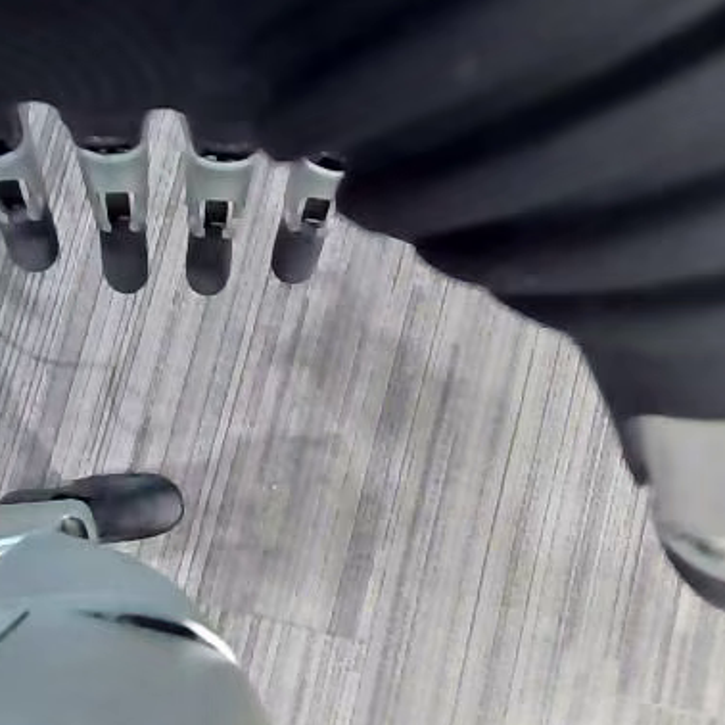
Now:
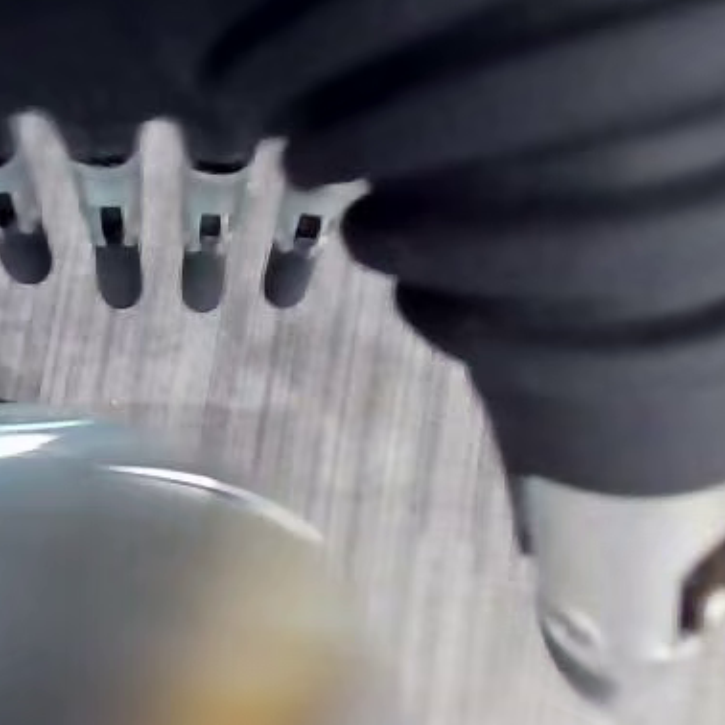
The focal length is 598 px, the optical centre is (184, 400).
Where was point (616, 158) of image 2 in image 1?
on the gripper
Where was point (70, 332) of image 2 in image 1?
[248, 419]
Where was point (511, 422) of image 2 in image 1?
on the gripper
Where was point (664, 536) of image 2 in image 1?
on the gripper
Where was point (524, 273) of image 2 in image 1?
on the gripper
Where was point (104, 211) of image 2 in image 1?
on the gripper
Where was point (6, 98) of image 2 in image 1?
on the gripper
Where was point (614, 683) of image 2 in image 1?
on the gripper
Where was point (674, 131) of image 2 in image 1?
on the gripper
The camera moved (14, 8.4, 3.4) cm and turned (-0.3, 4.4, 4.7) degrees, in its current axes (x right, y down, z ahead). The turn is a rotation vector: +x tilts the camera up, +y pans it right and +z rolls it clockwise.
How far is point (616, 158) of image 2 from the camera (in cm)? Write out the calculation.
In image 1: it moves with the camera, so can't triangulate
Estimated depth: about 5.1 cm
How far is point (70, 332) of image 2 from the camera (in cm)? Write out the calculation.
In image 1: (248, 419)
Lens distortion: small
Without the rotation = (248, 419) rotated by (0.3, -4.4, -4.7) degrees = (203, 412)
Parallax in x = 203 - 70 = 133 px
Pixels from centre = 203 - 184 = 19 px
Depth = (focal length * move right - pixels from centre * move ahead) / parallax = (598 * 14 - 19 * 3.4) / 133 = (8372 - 64.6) / 133 = 8307.4 / 133 = 62.5 cm
